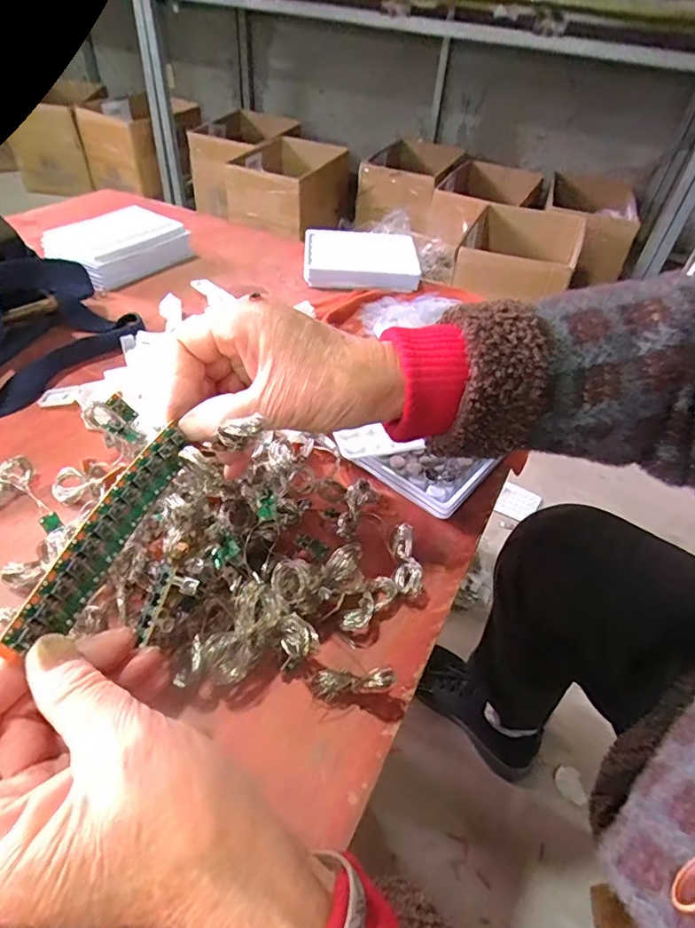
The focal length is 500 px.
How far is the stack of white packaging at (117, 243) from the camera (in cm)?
56.7
